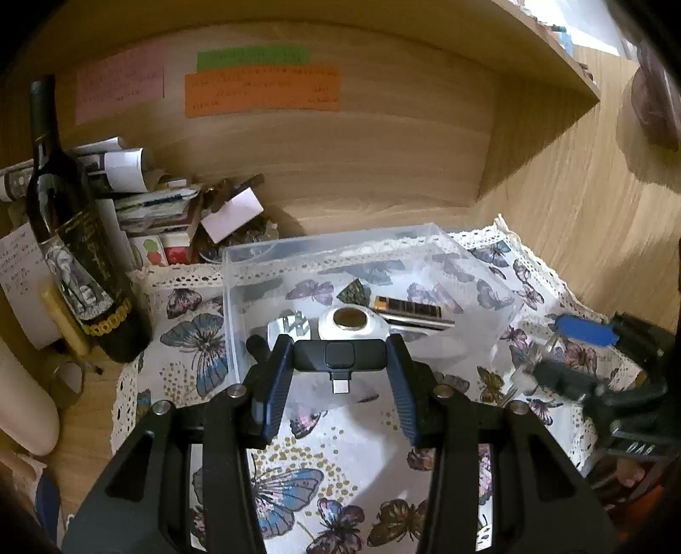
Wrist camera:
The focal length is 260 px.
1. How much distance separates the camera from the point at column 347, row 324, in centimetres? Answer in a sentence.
Seen from the camera, the point at column 347, row 324 lies at a depth of 22.4 cm.
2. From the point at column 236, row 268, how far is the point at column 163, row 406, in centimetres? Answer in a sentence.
A string stretched from the point at column 236, row 268 to the point at column 163, row 406 would measure 22.2 cm.
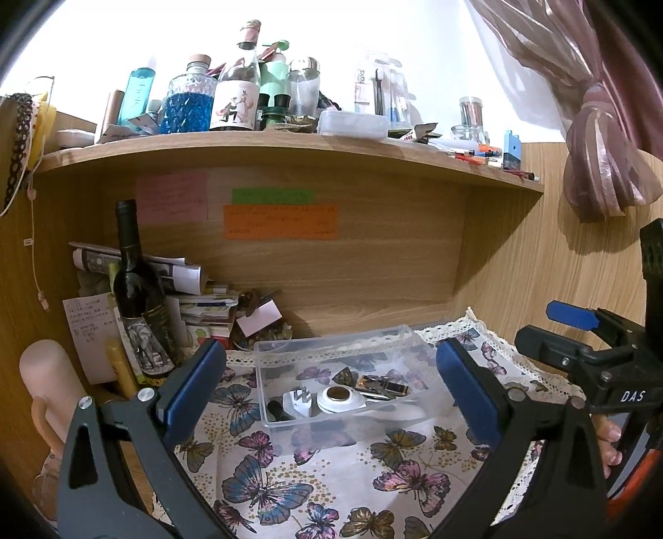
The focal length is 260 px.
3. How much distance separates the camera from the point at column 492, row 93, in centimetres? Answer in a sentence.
Seen from the camera, the point at column 492, row 93 lies at a depth of 41.7 cm.
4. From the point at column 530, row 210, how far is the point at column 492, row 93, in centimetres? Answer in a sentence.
A string stretched from the point at column 530, row 210 to the point at column 492, row 93 would measure 32.7 cm.
